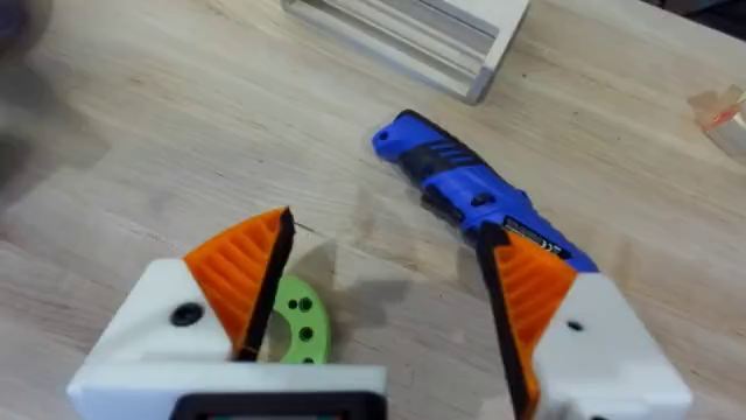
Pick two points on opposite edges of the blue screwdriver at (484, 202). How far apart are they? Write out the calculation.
Physical size ≈ 4.7 cm
Edge pixels: (461, 231), (503, 180)
Size in the image = √((503 - 461)² + (231 - 180)²) = 66 px
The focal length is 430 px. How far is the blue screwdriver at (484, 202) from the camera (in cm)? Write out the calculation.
Distance = focal length × physical size / size in the image = 430 × 4.7 / 66 = 30.6 cm
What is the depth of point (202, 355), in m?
0.128
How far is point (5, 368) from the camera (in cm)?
28.0
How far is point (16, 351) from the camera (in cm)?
28.3
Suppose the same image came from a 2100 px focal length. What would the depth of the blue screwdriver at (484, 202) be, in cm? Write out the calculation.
Distance = focal length × physical size / size in the image = 2100 × 4.7 / 66 = 149.5 cm
